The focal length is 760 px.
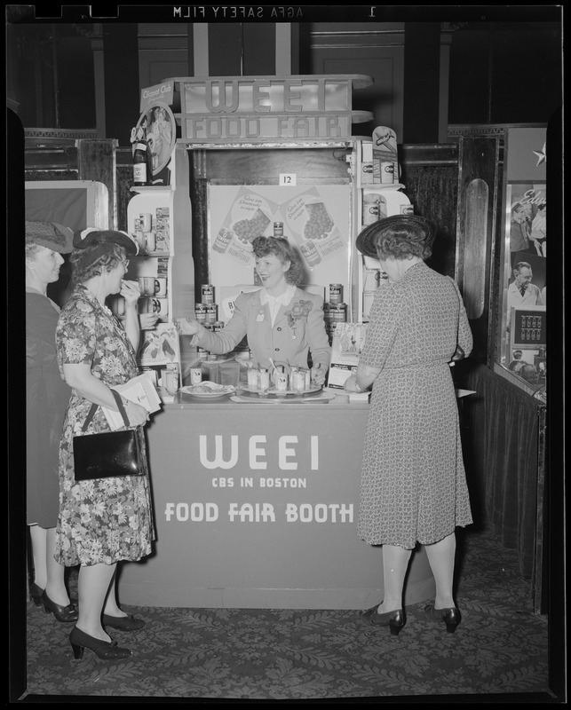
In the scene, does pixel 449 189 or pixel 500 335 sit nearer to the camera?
pixel 500 335

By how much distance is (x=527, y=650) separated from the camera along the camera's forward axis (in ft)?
10.9

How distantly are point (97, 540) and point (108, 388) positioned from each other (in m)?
0.62

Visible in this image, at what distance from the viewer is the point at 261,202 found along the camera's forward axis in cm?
590

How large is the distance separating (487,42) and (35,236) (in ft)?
11.4

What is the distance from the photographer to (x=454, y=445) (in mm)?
3340

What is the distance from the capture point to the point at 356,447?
353 centimetres

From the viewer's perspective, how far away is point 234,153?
591cm

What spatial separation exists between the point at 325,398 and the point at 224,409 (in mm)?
478

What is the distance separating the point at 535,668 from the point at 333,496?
43.7 inches

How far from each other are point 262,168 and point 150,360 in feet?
8.63

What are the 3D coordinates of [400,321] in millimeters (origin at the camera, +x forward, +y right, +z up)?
(3162, 479, 138)

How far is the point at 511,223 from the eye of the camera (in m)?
4.65

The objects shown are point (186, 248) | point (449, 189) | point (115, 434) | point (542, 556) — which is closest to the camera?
point (115, 434)

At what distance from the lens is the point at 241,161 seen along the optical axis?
5949 millimetres

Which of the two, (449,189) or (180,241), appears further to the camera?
(449,189)

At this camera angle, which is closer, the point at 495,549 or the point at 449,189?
the point at 495,549

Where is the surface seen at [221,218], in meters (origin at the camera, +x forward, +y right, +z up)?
(5.91, -0.50, 1.06)

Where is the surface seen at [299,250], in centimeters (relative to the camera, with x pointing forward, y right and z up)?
(584, 11, 80)

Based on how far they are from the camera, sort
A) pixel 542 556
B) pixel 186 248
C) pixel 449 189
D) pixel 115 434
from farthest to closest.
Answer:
pixel 449 189, pixel 186 248, pixel 542 556, pixel 115 434

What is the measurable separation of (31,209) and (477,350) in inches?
130

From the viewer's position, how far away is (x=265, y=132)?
4.09 m

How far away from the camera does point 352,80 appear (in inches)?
160
